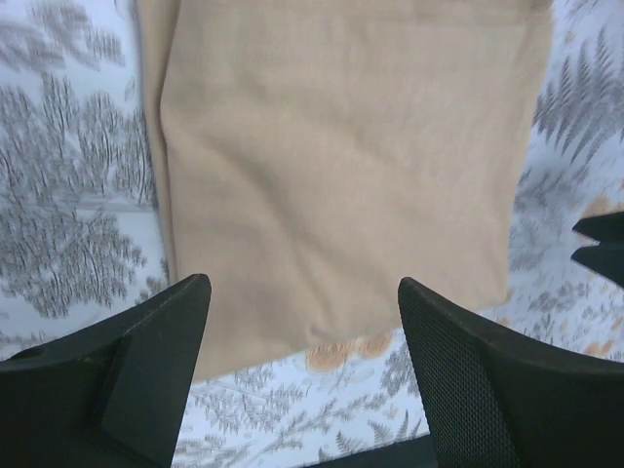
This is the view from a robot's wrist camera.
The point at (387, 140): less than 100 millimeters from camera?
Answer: nope
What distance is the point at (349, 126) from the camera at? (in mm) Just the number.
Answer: 197
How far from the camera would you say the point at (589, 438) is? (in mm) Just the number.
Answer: 54
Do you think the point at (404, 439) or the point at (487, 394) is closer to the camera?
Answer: point at (487, 394)
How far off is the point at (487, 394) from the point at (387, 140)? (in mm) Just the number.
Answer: 156
